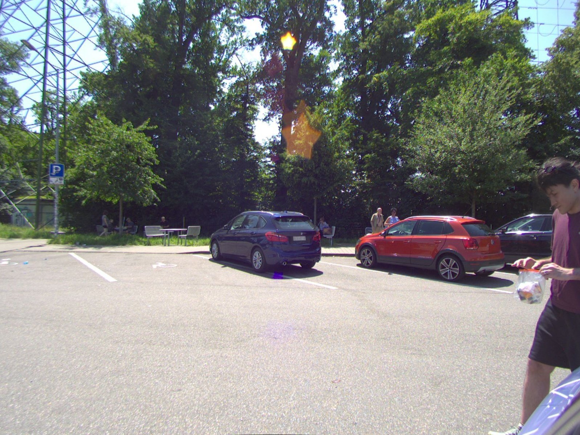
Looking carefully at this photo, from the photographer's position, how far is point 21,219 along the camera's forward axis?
120 feet

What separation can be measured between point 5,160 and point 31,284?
60523 mm

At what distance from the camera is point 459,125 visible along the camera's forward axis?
774 inches

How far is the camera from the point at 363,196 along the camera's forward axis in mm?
25121

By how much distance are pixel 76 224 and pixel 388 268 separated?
29.6m

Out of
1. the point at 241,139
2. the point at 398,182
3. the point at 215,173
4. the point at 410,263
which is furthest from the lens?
the point at 241,139

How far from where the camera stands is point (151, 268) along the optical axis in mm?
9635

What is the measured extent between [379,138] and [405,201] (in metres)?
4.67

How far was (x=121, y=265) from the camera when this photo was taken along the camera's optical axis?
1004cm

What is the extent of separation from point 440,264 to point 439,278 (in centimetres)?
35

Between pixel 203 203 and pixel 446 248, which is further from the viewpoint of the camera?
pixel 203 203

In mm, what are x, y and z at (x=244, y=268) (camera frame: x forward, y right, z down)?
(9704, -1233, 1338)

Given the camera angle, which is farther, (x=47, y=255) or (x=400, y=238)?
(x=47, y=255)

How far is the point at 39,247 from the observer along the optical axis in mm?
14693

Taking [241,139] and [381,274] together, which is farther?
[241,139]

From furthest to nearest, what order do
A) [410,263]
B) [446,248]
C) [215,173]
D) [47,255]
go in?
[215,173] > [47,255] > [410,263] > [446,248]

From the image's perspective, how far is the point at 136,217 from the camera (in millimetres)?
29256

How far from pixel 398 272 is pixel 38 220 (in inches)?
1536

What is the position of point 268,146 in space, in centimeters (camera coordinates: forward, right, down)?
(2648, -160, -506)

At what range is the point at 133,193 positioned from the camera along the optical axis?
1844 centimetres

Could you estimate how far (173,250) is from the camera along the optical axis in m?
13.9

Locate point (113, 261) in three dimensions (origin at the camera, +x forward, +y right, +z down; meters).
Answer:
(10.85, -5.42, 1.30)

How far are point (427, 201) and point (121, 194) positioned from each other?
1857 centimetres
